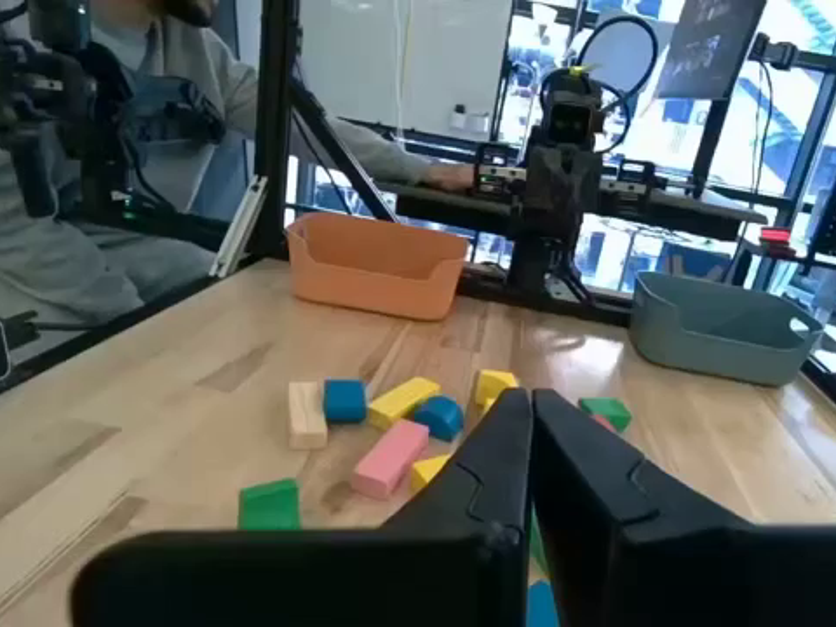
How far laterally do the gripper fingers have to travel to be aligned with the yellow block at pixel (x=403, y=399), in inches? 2.8 left
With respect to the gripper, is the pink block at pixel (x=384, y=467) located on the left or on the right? left
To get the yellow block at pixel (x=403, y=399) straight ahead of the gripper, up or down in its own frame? down
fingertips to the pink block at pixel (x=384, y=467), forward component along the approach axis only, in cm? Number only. 21.0
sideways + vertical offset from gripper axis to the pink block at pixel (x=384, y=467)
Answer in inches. 2.9 left, then 6.5 down
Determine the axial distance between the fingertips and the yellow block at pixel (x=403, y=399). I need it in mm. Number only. 300
